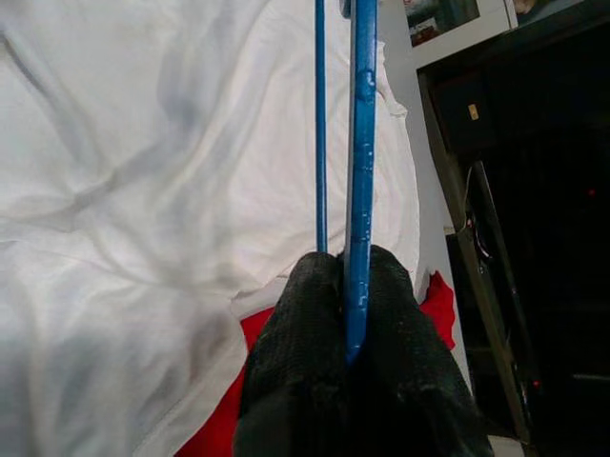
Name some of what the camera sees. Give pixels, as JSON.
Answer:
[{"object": "blue hanger", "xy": [360, 142]}]

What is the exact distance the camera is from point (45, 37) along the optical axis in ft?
0.520

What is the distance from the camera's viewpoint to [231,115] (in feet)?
0.830

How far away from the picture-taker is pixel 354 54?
68 mm

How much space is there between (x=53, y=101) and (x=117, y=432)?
0.136 meters

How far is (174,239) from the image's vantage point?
0.193 metres

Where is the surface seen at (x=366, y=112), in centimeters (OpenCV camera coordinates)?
(1.0, -1.9, 6.7)

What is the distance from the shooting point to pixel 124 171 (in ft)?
0.588

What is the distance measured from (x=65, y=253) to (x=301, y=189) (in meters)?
0.191

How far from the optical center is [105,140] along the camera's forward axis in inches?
6.85

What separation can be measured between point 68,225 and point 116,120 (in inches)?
2.26

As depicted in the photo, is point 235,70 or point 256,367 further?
point 235,70

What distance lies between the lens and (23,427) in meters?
0.130

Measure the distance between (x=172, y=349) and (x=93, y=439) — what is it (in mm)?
41

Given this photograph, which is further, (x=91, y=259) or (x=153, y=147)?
(x=153, y=147)

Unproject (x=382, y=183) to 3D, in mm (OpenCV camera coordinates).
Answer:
(89, -51, 467)

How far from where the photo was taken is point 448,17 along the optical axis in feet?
3.908

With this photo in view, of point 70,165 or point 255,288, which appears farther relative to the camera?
point 255,288
